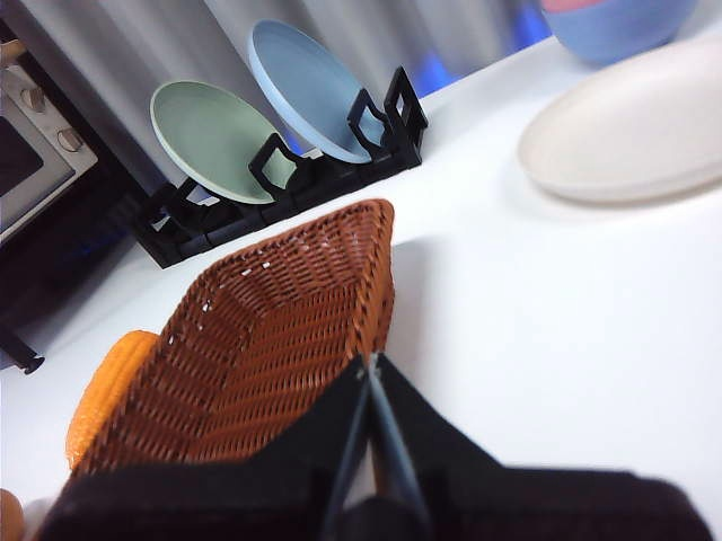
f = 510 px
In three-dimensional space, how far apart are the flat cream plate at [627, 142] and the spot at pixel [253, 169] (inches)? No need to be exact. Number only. 16
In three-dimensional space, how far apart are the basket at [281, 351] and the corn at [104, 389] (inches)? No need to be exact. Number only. 6
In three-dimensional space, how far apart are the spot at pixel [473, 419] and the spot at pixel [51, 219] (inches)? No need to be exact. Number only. 29
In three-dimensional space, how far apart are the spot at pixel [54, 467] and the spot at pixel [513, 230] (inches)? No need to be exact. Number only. 18
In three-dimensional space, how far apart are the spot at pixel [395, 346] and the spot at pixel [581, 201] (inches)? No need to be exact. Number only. 7
